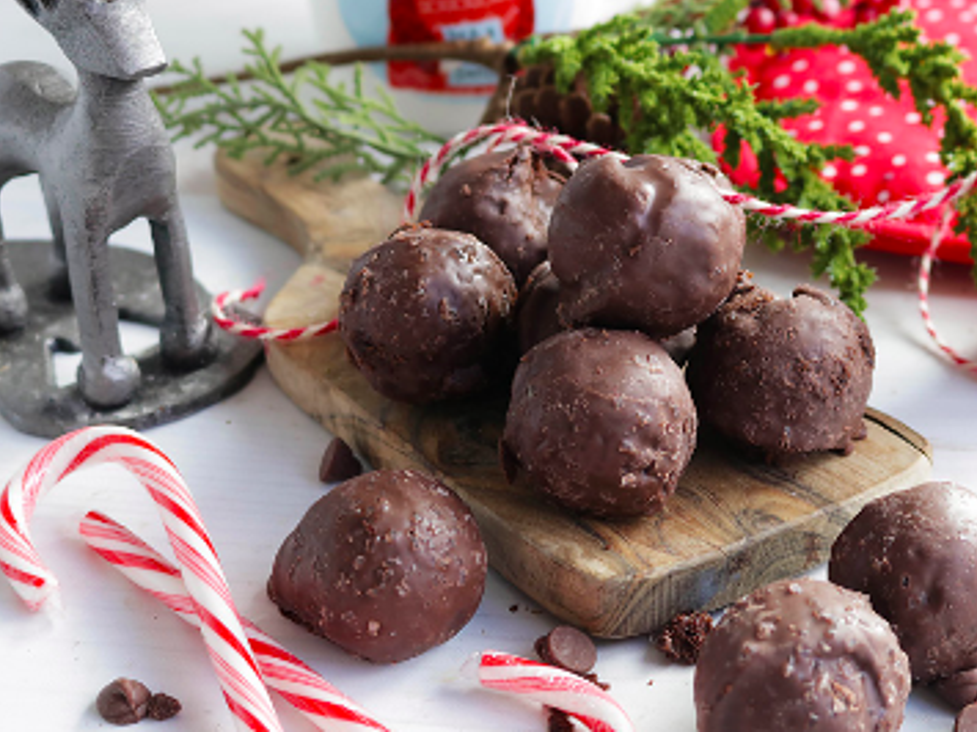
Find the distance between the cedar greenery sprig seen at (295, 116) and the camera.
About 47.0 cm.
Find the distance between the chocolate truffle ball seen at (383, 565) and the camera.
About 30.0 cm.
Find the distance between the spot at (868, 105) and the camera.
About 43.6 cm.
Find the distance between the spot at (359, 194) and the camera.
About 43.0 cm.
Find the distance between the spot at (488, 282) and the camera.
About 33.7 cm.
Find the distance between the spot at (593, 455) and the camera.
About 30.8 cm.
